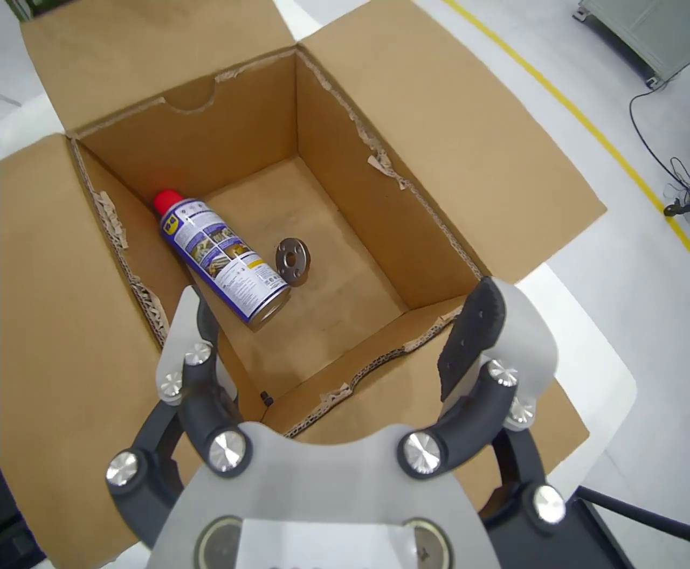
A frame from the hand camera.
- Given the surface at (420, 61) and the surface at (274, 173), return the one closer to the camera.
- The closer one is the surface at (420, 61).
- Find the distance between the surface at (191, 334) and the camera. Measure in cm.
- 9.2 cm from the camera.
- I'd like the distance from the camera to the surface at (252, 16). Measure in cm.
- 23.5 cm, roughly.
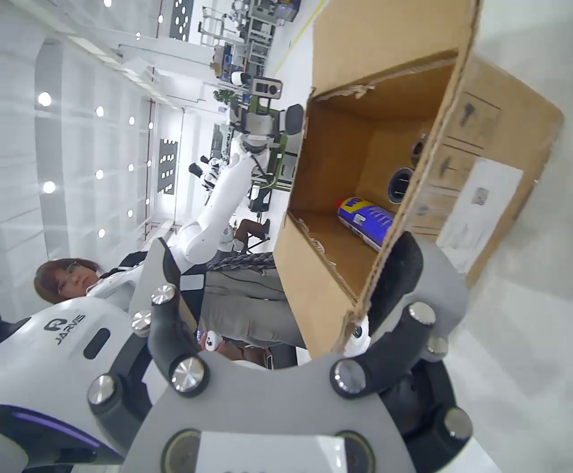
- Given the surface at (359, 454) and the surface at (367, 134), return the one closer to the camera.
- The closer one is the surface at (359, 454).
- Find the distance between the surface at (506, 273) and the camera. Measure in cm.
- 21.8 cm from the camera.
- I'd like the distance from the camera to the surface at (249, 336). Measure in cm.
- 90.8 cm, roughly.
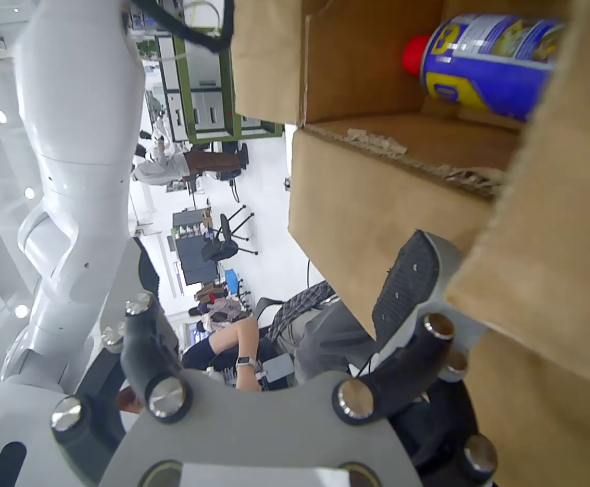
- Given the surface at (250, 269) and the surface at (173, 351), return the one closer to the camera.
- The closer one is the surface at (173, 351).
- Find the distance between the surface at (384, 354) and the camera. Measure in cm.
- 8.3 cm from the camera.
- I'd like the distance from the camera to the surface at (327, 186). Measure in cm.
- 20.8 cm, roughly.
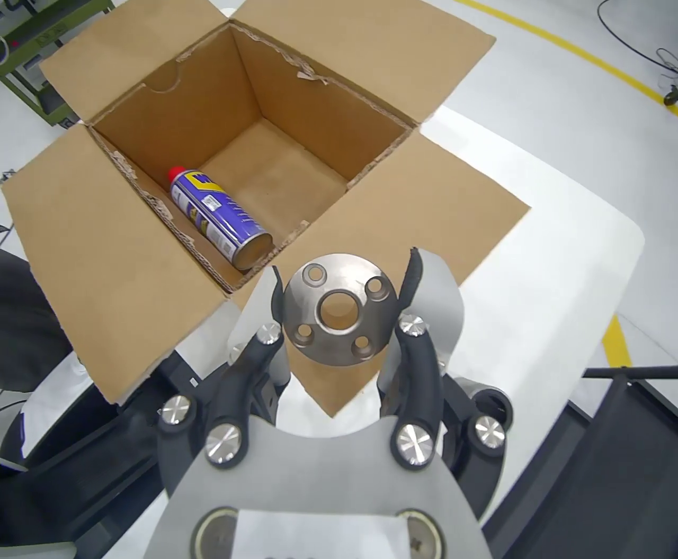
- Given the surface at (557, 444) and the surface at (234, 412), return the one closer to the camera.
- The closer one is the surface at (234, 412).
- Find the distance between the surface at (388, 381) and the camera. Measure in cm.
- 9.2 cm from the camera.
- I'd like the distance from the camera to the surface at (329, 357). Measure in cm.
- 11.7 cm, roughly.
